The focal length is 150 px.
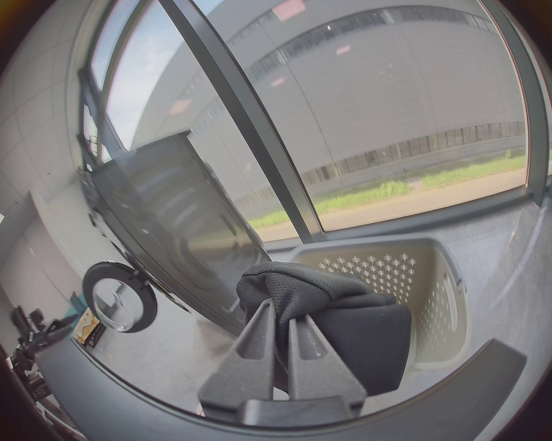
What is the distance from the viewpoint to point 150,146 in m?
0.361

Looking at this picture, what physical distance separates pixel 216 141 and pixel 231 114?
0.935 ft

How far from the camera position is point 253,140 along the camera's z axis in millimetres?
548

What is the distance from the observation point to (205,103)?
0.626m

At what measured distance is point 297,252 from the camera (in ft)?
1.364

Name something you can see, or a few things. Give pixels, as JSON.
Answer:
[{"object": "basket", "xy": [430, 300]}, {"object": "garment", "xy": [341, 323]}]

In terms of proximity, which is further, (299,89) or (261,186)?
(261,186)

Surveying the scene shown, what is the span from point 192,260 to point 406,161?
2.916 ft

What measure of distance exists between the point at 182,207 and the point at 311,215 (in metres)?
0.599

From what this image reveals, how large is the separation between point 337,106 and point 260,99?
327 mm

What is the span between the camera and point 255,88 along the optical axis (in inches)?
20.67

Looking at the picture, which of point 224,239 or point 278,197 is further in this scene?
point 278,197

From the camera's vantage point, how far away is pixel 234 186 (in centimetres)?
91.9

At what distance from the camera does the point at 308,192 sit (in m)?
0.780

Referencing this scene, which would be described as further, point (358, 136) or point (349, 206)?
point (349, 206)

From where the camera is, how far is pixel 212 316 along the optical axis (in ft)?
1.405

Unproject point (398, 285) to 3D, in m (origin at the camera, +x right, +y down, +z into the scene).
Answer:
(0.346, 0.187, 0.343)

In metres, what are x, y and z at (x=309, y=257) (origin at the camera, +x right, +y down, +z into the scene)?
(0.094, 0.106, 0.420)
